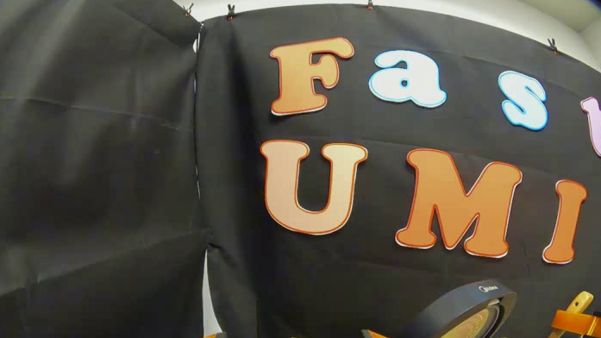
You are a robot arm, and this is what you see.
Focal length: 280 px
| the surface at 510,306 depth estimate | 27.4 cm |
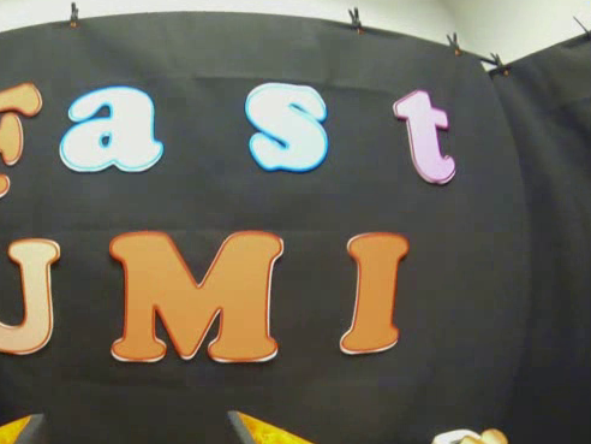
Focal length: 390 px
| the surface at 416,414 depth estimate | 91.2 cm |
